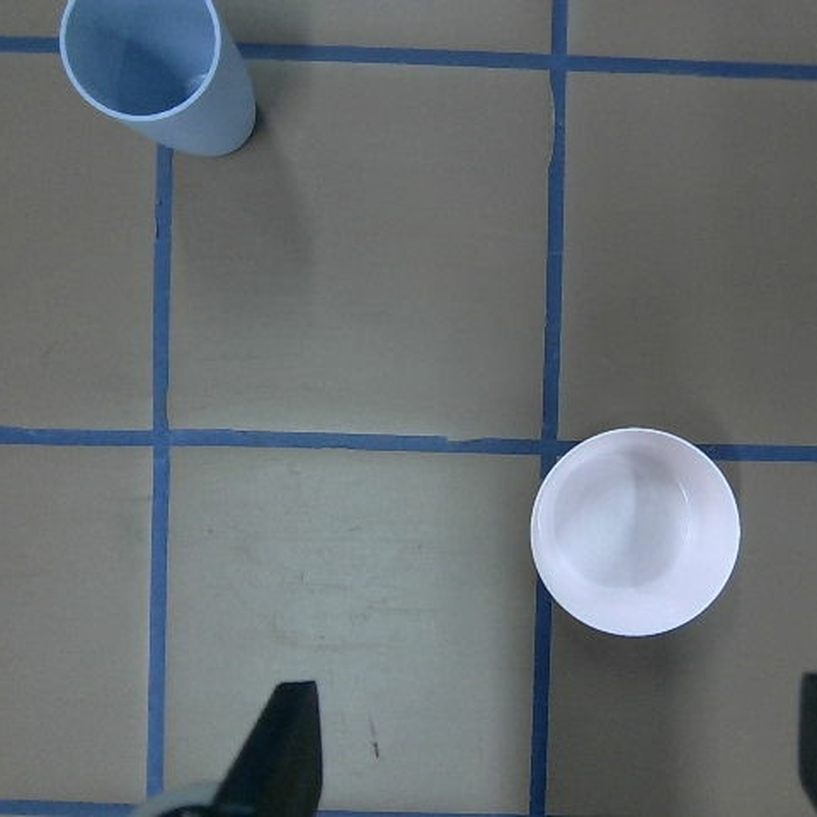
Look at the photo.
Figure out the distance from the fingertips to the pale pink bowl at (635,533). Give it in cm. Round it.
34 centimeters in a straight line.
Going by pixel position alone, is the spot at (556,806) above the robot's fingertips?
No.
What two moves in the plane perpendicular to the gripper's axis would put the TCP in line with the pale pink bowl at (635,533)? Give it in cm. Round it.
It's 7 centimeters to the right and 6 centimeters down.
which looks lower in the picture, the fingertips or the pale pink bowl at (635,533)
In the picture, the fingertips appear lower than the pale pink bowl at (635,533).
